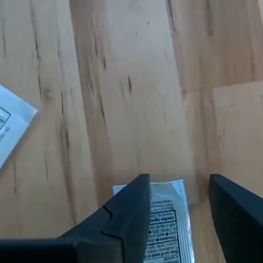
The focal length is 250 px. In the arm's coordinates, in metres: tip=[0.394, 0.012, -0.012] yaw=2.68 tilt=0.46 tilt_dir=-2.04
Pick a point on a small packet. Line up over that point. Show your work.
Small packet: pixel (167, 226)
Where the gripper would land: (180, 183)
Error right in the picture ~ -0.005 m
Error up in the picture ~ -0.018 m
Picture right, in the arm's axes = (cos(yaw), sin(yaw)) = (cos(2.68), sin(2.68)) = (-0.895, 0.445)
Picture up, in the arm's axes = (-sin(yaw), cos(yaw)) = (-0.445, -0.895)
Move = error right * picture right + error up * picture up = -0.005 * (-0.895, 0.445) + (-0.018) * (-0.445, -0.895) = (0.012, 0.014) m
Target = tip + move = (0.394, 0.012) + (0.012, 0.014) = (0.406, 0.026) m
Length of the move = sqrt(0.012**2 + 0.014**2) = 0.018 m
Already lined up (within 0.02 m)? 0.018 < 0.02, so yes
